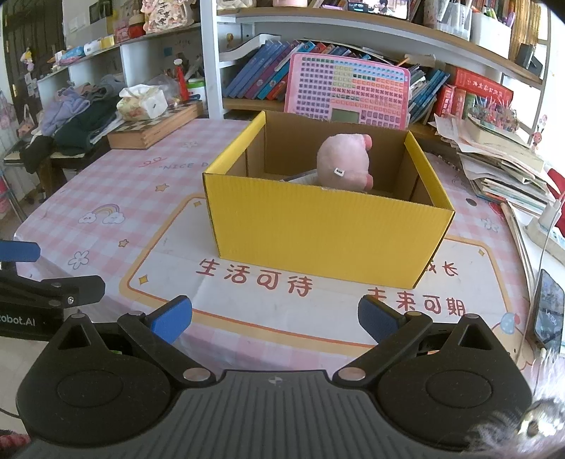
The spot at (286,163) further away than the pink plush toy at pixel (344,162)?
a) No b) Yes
b
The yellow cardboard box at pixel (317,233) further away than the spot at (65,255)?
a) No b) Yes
a
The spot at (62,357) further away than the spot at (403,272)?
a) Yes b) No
b
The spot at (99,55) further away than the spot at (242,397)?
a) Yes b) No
a
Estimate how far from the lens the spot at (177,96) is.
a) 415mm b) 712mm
b
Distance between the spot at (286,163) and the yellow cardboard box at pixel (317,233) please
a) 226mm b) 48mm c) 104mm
a
